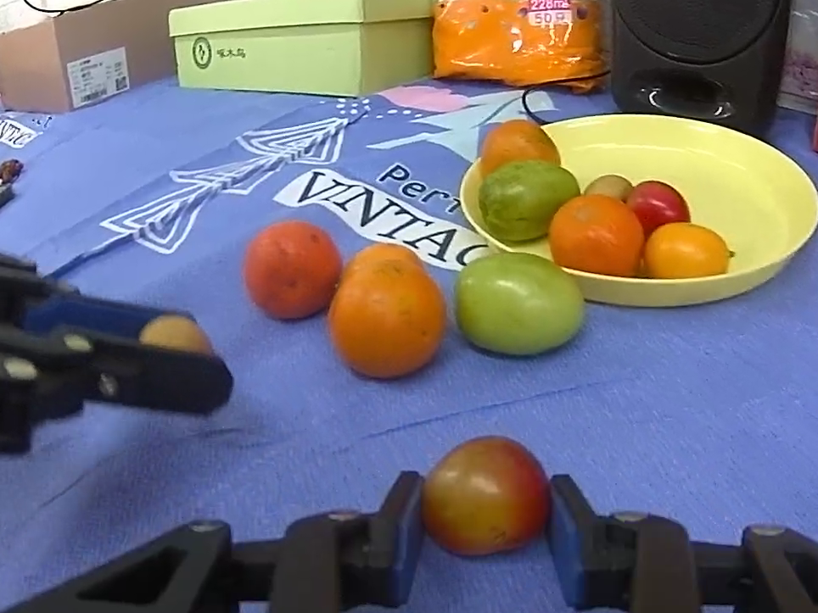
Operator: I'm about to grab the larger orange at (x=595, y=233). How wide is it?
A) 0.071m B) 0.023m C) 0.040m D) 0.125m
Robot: C
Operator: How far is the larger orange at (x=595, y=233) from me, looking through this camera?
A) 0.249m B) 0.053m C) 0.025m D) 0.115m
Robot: A
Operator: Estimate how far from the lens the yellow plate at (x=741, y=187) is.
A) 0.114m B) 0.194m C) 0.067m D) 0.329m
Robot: D
